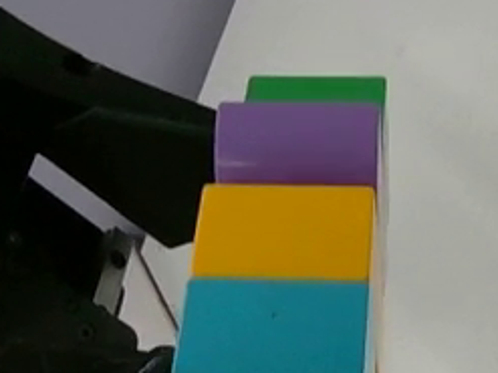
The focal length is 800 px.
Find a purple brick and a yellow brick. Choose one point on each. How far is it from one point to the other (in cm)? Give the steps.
Purple brick: at (269, 144), depth ≈ 15.4 cm
Yellow brick: at (257, 230), depth ≈ 14.3 cm
Gap in the image plane ≈ 1.7 cm
Depth gap = 15.4 - 14.3 = 1.1 cm
Distance = sqrt(gap in the image plane^2 + depth gap^2) = sqrt(1.7^2 + 1.1^2) = 2.0 cm
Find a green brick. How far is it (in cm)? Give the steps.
Pixel: (265, 85)
Edges: (249, 84), (386, 93)
Apparent size = sqrt((386 - 249)^2 + (93 - 84)^2) = 137 px
Actual size ≈ 3.2 cm
Depth = focal length * actual size / apparent size = 800 * 3.2 / 137 = 18.7 cm
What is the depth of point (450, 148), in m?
0.423
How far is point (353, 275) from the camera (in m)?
0.136
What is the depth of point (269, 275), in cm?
13.8
